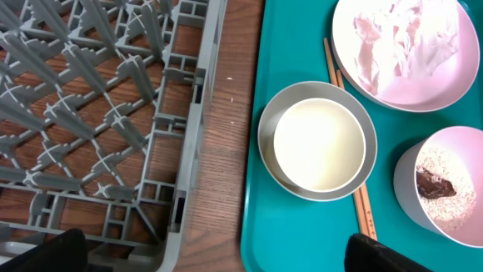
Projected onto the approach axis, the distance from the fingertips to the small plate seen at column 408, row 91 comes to 25.3 centimeters.
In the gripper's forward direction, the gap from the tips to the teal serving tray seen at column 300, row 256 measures 13.7 centimeters.
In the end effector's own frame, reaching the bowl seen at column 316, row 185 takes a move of 8.0 centimeters right, 4.9 centimeters down and 10.9 centimeters forward.
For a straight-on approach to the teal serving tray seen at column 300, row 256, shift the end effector 8.9 centimeters right and 15.7 centimeters down.
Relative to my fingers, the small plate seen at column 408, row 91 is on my right.
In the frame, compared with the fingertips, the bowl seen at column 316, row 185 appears higher.
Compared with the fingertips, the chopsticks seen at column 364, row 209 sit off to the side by 16.2 centimeters right.
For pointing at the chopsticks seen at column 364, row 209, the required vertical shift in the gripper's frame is down.
